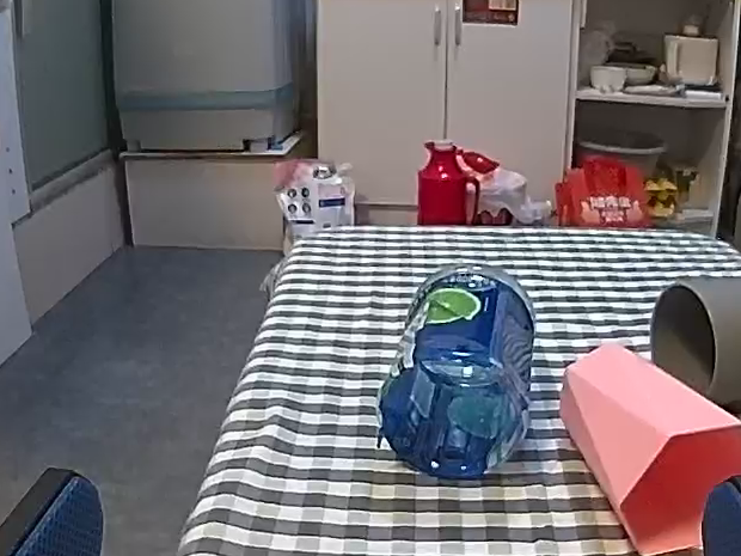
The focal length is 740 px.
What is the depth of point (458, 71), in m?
1.910
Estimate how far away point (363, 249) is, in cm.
60.7
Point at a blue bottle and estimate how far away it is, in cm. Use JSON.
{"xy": [457, 391], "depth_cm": 31.4}
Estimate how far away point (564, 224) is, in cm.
191.3
